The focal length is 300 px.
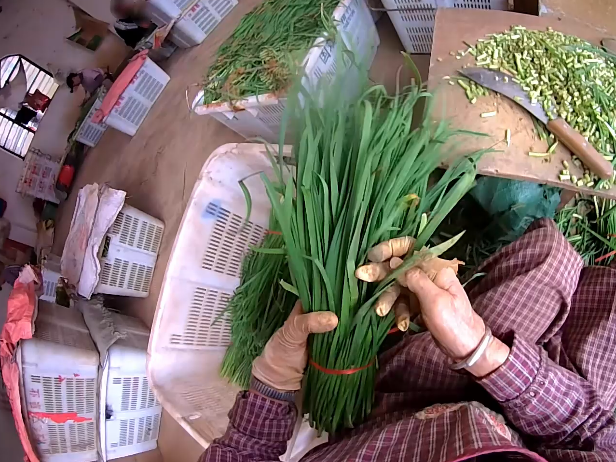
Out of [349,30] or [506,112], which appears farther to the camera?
[349,30]

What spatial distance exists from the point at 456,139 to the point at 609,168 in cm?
24.4

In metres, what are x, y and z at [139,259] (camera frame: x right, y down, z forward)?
(-0.797, 0.120, 1.230)

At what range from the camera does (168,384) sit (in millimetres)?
656

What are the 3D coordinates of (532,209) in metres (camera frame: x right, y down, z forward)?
(0.436, -0.049, 0.460)

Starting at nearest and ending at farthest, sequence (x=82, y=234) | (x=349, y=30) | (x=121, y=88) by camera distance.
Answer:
(x=349, y=30)
(x=82, y=234)
(x=121, y=88)

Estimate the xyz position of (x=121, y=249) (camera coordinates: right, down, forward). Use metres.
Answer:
(-0.839, 0.069, 1.133)

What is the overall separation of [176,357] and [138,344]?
418mm

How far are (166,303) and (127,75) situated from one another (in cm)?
216.6

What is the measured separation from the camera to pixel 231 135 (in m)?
1.305

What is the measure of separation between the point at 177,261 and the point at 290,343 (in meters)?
0.498

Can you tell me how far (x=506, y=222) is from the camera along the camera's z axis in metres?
0.467

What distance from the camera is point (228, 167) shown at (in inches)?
30.49

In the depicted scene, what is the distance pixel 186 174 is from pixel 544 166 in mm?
1457

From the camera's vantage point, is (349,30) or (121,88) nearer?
(349,30)

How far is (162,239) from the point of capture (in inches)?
52.49

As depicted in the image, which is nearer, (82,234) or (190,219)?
(190,219)

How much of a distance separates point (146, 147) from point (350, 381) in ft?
7.025

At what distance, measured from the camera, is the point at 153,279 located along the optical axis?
1.306 metres

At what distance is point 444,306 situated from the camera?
218 millimetres

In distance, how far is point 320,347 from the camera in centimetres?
31.3

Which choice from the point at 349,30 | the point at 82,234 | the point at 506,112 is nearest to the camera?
the point at 506,112

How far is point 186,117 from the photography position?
5.301 feet
